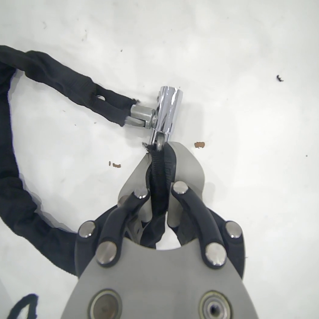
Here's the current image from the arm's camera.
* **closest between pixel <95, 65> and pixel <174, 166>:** pixel <174, 166>
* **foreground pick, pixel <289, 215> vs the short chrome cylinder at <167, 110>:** short chrome cylinder at <167, 110>
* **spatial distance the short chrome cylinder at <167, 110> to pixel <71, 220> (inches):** 5.8
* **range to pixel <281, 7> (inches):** 3.9
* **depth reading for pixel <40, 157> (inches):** 5.6
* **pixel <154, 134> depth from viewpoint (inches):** 4.4
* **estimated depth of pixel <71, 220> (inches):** 6.0
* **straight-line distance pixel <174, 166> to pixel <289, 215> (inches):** 5.4
